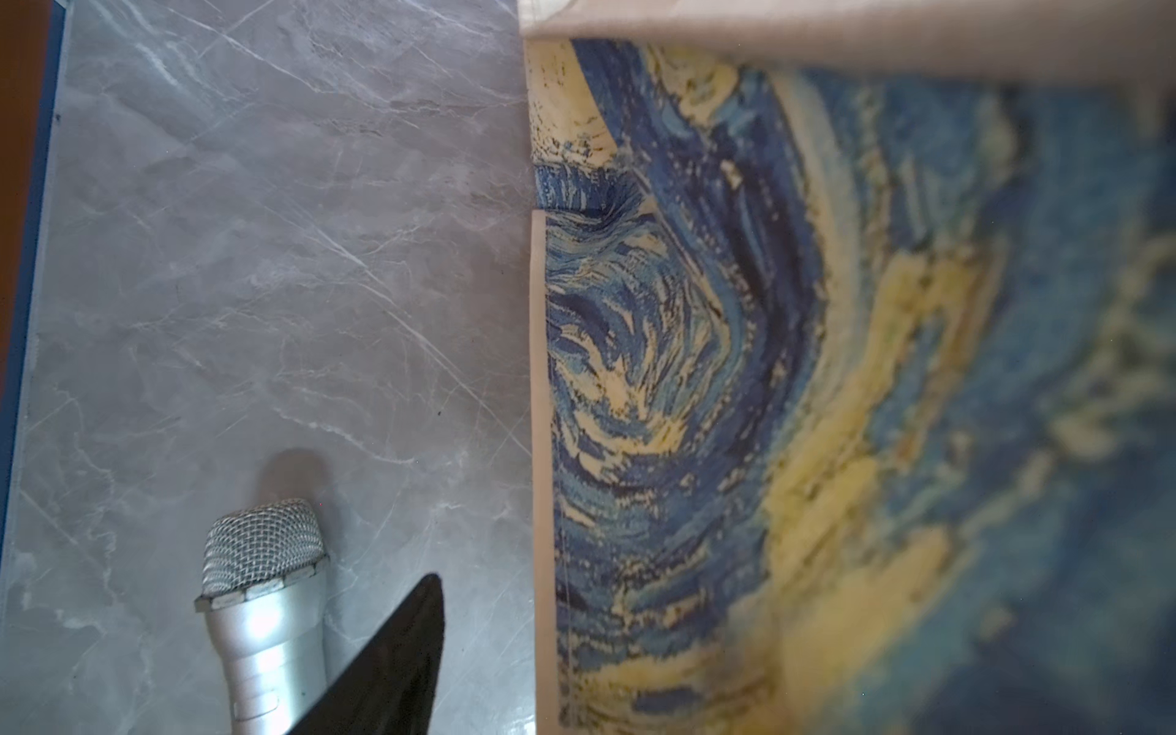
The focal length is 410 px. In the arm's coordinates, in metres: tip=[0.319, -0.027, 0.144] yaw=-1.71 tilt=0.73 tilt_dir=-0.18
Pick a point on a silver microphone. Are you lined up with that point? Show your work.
Silver microphone: pixel (263, 590)
Going straight down, the gripper lands at: (570, 528)
Gap right in the picture ≈ -0.129 m
Gap up in the picture ≈ -0.018 m
Picture right, in the arm's axes = (cos(yaw), sin(yaw)) = (cos(-1.71), sin(-1.71)) = (-0.139, -0.990)
Picture up, in the arm's axes = (-sin(yaw), cos(yaw)) = (0.990, -0.139)
Move = gap right × picture right + gap up × picture up = -0.129 × (-0.139, -0.990) + (-0.018) × (0.990, -0.139) = (0.000, 0.130) m
Goal = tip + move = (0.319, -0.027) + (0.000, 0.130) = (0.319, 0.103) m
Distance to move = √(0.000² + 0.130²) = 0.130 m
Lined up (within 0.02 m)? 0.130 ≥ 0.02, so no
